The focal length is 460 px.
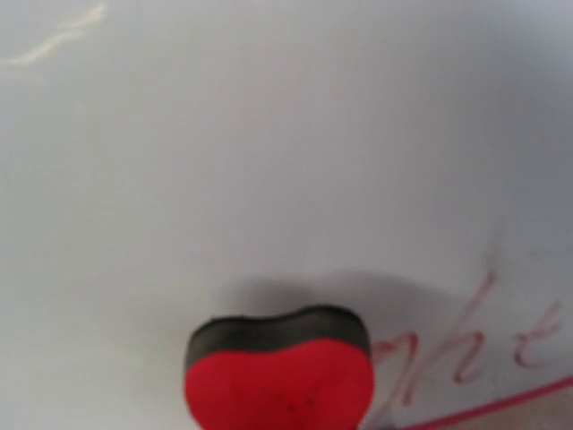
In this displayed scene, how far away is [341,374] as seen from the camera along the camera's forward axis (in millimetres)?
81

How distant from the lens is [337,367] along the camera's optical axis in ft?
0.27

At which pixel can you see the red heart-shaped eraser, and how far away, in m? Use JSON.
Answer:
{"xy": [279, 381], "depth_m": 0.080}

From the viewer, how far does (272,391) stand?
0.08 meters

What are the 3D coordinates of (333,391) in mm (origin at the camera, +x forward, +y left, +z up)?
(81, -10, -33)

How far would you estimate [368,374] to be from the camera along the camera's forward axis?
0.269 ft

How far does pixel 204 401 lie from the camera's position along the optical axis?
0.08 m

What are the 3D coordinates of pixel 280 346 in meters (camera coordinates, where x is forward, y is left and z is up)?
(0.081, 0.000, -0.024)

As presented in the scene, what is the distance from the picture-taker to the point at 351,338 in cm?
8.4

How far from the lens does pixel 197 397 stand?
8.0 cm

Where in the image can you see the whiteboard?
[269, 134]

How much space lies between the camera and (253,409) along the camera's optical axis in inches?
3.17
